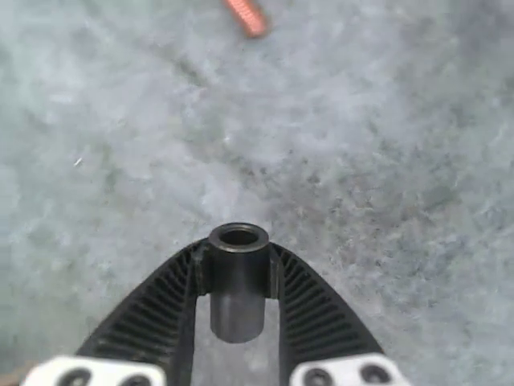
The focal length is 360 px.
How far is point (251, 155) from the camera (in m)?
0.17
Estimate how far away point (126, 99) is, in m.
0.15
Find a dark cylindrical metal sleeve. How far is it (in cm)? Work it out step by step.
Pixel: (245, 305)
Endpoints: (238, 222), (241, 341)
Span in the image = sqrt((241 - 238)**2 + (341 - 222)**2) = 119 px
True span ~ 4.0 cm
Depth = focal length * true span / span in the image = 360 * 4.0 / 119 = 12.1 cm
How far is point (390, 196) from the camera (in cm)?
17.5
